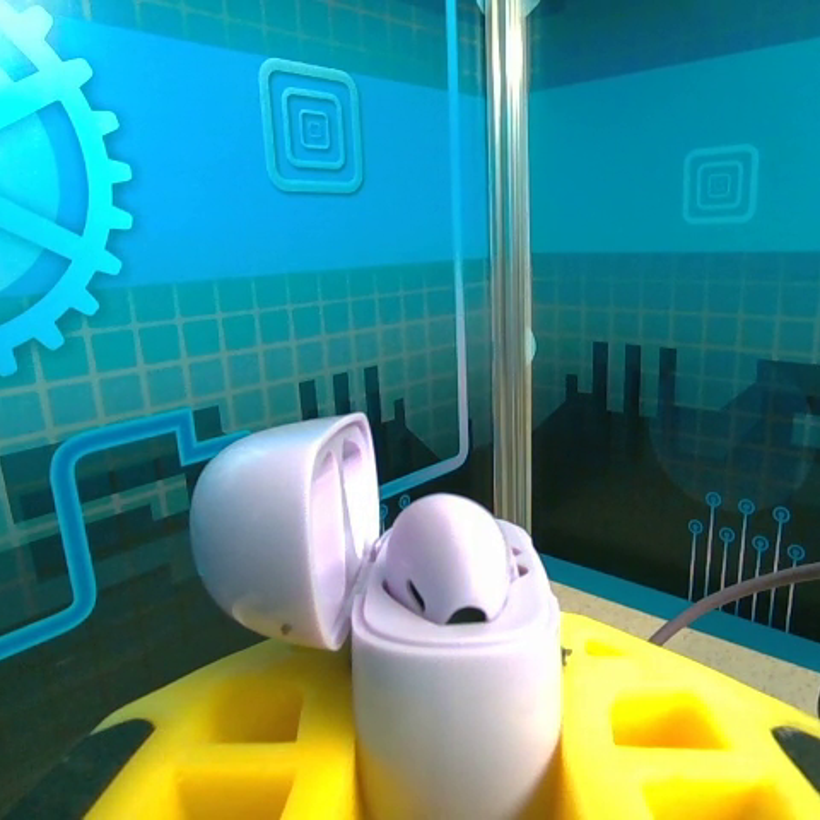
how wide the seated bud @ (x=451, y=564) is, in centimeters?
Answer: 1.3 cm
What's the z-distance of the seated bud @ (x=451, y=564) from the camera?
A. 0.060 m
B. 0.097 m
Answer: A
